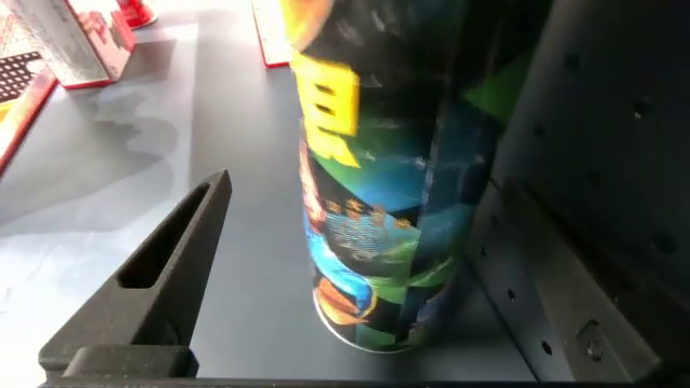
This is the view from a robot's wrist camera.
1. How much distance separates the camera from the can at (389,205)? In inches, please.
About 3.5 inches
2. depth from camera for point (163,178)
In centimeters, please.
About 25.9 centimeters
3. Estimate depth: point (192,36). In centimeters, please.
About 42.3 centimeters
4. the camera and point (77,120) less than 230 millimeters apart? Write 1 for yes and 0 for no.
0
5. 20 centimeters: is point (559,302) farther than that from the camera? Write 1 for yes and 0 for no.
0
